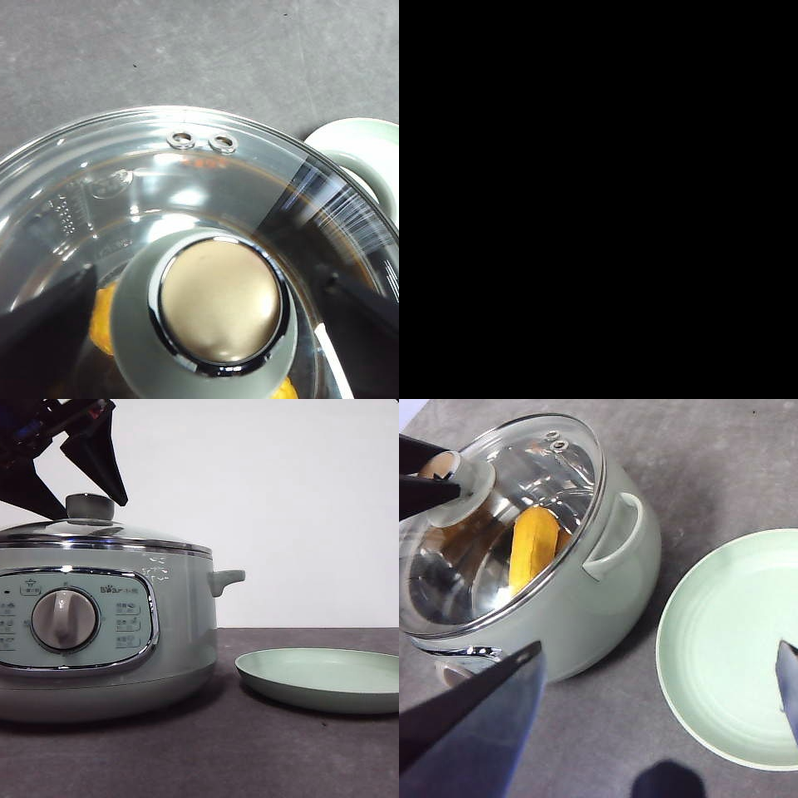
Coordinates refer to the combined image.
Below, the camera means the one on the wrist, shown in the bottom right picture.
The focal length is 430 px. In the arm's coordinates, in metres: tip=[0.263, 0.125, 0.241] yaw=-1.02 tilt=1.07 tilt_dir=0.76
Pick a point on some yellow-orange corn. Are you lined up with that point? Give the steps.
Yellow-orange corn: pixel (534, 547)
Spot straight below the gripper: (772, 792)
Error right in the picture ≈ -0.185 m
Error up in the picture ≈ 0.211 m
Picture right, in the arm's axes = (cos(yaw), sin(yaw)) = (cos(-1.02), sin(-1.02)) = (0.523, -0.852)
Picture up, in the arm's axes = (-sin(yaw), cos(yaw)) = (0.852, 0.523)
Move = error right × picture right + error up × picture up = -0.185 × (0.523, -0.852) + 0.211 × (0.852, 0.523) = (0.083, 0.268) m
New position = tip + move = (0.263, 0.125) + (0.083, 0.268) = (0.346, 0.393) m
Length of the move = √(0.083² + 0.268²) = 0.281 m
Lined up (within 0.02 m)? 0.281 ≥ 0.02, so no
